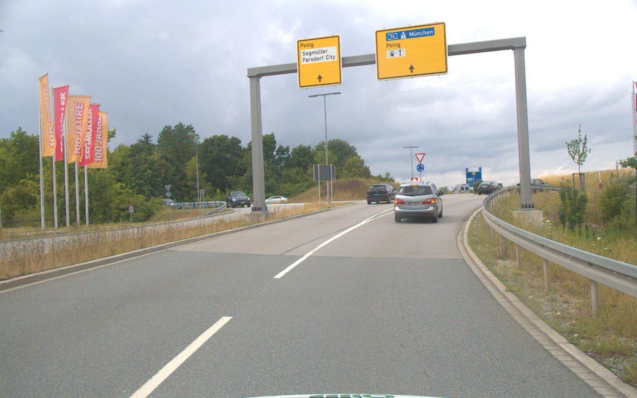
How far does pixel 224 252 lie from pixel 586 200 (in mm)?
25487

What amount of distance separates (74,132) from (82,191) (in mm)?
11567

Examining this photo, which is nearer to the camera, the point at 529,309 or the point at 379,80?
the point at 529,309

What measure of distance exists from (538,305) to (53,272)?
7807mm

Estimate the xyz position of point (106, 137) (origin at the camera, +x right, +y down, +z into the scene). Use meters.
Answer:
(-15.24, -3.90, 37.64)

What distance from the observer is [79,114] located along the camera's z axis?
33.3 meters

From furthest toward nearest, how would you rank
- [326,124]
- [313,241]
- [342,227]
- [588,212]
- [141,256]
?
[326,124] > [588,212] > [342,227] > [313,241] > [141,256]

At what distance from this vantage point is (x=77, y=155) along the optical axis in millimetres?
32901

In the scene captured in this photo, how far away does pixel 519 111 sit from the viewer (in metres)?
21.7

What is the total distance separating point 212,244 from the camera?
48.2 ft

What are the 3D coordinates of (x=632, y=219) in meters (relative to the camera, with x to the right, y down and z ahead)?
(15.90, 1.14, 27.60)

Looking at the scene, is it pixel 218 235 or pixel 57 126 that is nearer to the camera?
pixel 218 235

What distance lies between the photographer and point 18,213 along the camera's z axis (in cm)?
4945

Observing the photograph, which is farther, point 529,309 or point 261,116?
point 261,116

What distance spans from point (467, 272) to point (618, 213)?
27431 mm

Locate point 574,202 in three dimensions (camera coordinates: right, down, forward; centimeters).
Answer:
(1448, 37, 3095)

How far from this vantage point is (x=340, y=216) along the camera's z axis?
27217mm

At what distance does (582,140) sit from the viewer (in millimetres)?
38636

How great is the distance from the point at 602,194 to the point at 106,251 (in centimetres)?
3043

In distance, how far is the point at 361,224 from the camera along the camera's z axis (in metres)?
21.7

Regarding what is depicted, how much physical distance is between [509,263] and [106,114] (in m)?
33.9

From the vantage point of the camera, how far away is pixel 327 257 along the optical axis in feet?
40.6

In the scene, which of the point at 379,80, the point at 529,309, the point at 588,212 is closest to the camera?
the point at 529,309
